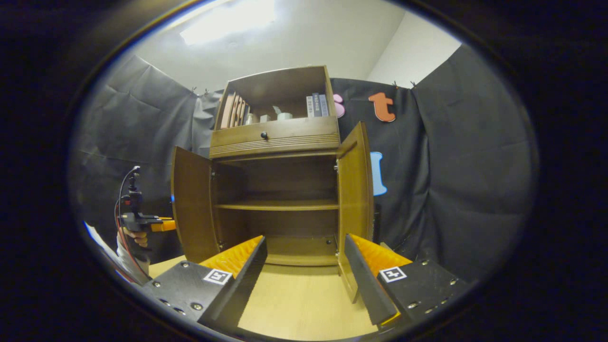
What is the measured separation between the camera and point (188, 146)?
79.7 centimetres

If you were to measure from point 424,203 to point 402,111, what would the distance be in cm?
72.1

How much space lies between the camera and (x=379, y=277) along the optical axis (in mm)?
65

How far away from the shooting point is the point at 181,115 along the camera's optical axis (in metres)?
0.697

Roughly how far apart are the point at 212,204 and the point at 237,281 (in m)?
0.623

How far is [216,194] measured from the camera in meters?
0.604

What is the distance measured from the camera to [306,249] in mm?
710

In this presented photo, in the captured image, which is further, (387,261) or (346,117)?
(346,117)

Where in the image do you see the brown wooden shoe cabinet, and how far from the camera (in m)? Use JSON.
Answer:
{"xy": [277, 190], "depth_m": 0.898}

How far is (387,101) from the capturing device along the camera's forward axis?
0.836m

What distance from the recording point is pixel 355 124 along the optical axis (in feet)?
2.780

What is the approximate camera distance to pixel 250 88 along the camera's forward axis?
693 mm

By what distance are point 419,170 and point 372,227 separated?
81.8cm

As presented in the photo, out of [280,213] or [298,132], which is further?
[280,213]

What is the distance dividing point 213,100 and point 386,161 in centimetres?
125.8

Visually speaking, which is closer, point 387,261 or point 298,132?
point 387,261

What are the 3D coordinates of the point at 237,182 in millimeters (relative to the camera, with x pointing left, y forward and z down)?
(381, 796, 50)

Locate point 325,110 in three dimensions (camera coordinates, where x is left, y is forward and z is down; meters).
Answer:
(-0.104, 0.714, -0.372)
